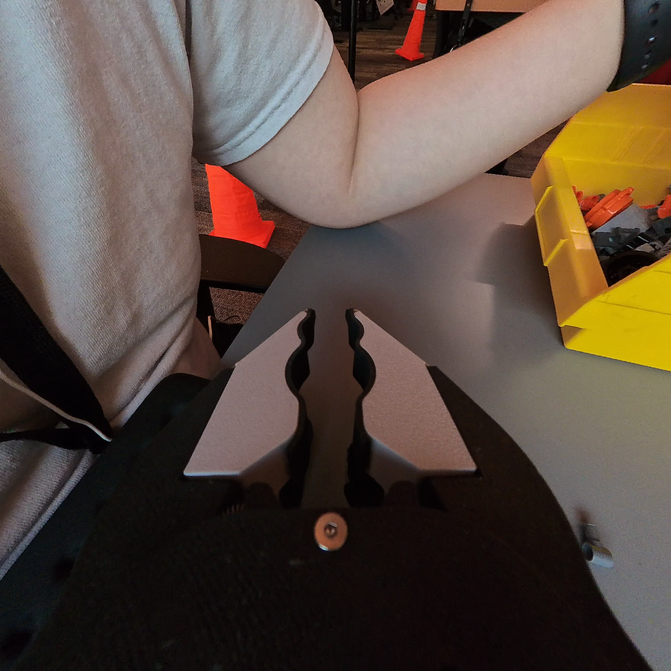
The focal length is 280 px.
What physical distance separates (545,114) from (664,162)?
15.6 centimetres

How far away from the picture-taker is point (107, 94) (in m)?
0.12

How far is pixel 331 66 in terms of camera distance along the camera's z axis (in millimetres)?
190

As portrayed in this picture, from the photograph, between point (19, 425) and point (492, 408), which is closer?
point (19, 425)

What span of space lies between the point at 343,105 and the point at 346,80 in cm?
2.1

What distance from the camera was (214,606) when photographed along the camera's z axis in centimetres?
4.2

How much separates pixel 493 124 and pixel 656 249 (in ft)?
0.53

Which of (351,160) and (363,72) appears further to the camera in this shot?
(363,72)

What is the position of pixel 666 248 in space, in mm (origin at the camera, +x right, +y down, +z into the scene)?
(247, -65, 210)

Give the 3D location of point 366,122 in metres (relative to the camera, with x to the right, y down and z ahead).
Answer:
(0.021, -0.149, 0.196)

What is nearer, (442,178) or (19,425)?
(19,425)

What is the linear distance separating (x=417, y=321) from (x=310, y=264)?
0.358 feet

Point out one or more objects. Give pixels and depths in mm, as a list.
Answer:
- orange cone [236,207]: 1214 mm

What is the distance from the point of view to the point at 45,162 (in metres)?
0.11

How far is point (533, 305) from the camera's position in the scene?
0.22 m

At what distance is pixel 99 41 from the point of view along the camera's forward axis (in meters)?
0.12

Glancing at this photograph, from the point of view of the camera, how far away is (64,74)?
10.8cm

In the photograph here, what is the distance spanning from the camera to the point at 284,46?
0.561 ft
